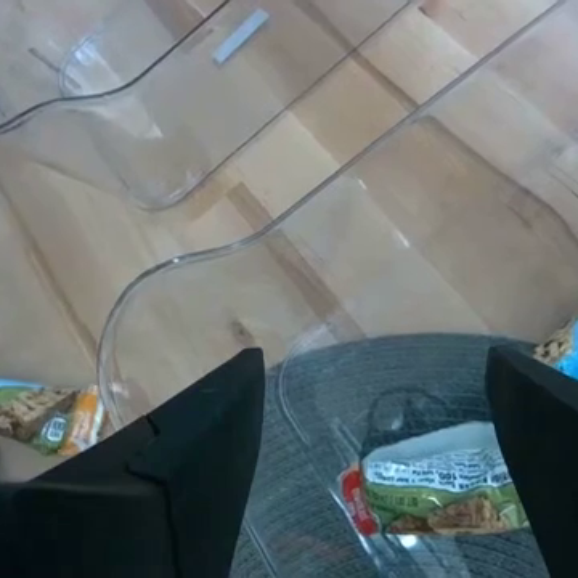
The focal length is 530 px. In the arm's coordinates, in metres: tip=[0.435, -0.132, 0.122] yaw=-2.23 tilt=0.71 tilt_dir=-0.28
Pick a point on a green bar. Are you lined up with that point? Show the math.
Green bar: pixel (445, 480)
Going straight down, the gripper lands at: (451, 409)
Offset right in the picture ≈ -0.001 m
Offset up in the picture ≈ -0.028 m
Picture right, in the arm's axes = (cos(yaw), sin(yaw)) = (cos(-2.23), sin(-2.23)) = (-0.612, -0.790)
Picture up, in the arm's axes = (-sin(yaw), cos(yaw)) = (0.790, -0.612)
Move = offset right × picture right + offset up × picture up = -0.001 × (-0.612, -0.790) + (-0.028) × (0.790, -0.612) = (-0.022, 0.018) m
New position = tip + move = (0.435, -0.132) + (-0.022, 0.018) = (0.413, -0.114) m
Distance to move = √((-0.022)² + 0.018²) = 0.028 m
Lined up (within 0.02 m)? 0.028 ≥ 0.02, so no
